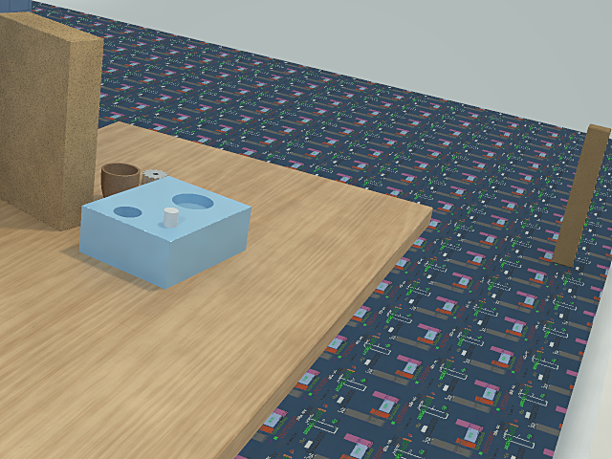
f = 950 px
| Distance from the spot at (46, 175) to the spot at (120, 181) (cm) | 10.7 centimeters |
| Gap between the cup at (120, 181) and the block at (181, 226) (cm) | 4.4 centimeters |
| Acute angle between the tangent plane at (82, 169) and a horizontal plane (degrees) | 90 deg |
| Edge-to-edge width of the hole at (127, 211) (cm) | 3.3 centimeters |
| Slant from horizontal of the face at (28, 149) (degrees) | 90 deg |
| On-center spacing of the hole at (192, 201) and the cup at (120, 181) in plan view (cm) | 14.7 centimeters |
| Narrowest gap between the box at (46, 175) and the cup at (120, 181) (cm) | 4.6 centimeters |
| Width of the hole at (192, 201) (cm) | 5.1 centimeters |
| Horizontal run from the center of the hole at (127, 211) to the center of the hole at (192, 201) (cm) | 9.3 centimeters |
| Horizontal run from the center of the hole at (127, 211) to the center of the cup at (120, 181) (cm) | 16.7 centimeters |
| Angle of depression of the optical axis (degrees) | 22 deg |
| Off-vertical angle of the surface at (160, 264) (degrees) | 0 deg |
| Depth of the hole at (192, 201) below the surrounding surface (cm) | 1.3 centimeters |
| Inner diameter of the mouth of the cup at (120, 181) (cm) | 4.5 centimeters |
